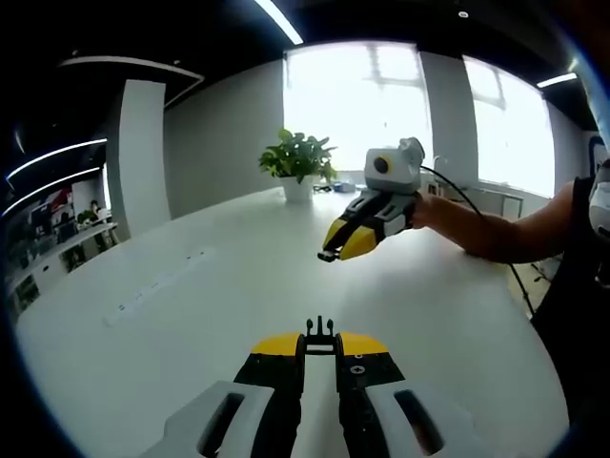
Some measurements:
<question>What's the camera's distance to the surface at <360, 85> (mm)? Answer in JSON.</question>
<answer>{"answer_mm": 1822}</answer>
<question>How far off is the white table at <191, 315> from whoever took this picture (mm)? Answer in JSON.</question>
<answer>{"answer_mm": 222}</answer>
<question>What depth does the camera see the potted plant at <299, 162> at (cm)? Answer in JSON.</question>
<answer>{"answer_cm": 81.3}</answer>
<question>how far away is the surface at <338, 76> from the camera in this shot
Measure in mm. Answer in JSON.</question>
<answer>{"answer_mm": 1845}</answer>
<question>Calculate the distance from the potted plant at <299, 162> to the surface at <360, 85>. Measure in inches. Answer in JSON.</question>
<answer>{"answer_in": 75.4}</answer>
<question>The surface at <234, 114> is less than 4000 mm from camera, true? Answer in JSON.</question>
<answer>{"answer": true}</answer>
